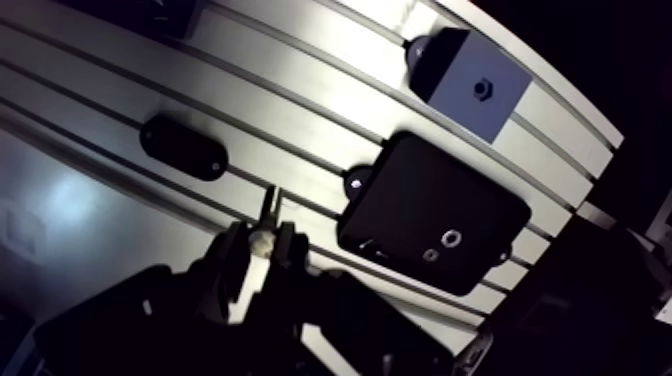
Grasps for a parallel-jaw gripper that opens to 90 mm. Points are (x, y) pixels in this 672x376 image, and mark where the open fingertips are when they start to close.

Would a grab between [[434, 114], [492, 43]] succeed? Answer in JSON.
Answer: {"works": true}

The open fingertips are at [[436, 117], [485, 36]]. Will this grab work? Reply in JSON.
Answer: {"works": true}

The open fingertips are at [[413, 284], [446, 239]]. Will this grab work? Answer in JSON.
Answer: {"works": true}

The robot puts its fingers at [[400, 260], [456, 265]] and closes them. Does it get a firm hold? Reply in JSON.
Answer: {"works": false, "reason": "too_narrow"}

